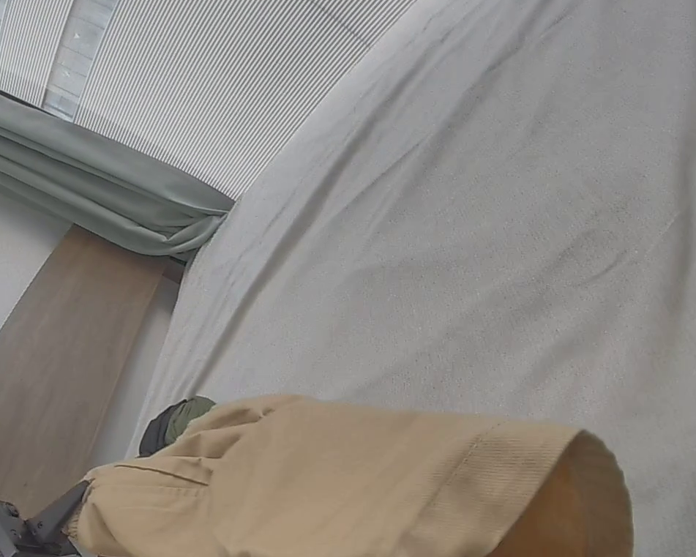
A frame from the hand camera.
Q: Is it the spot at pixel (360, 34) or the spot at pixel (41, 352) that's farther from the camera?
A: the spot at pixel (360, 34)
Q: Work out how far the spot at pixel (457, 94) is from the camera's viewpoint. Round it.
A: 46 cm
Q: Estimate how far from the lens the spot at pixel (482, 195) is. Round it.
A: 33 cm
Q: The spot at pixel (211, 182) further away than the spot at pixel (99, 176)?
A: yes
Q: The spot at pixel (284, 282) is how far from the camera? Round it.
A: 56 cm
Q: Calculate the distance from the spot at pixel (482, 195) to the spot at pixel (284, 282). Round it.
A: 32 cm
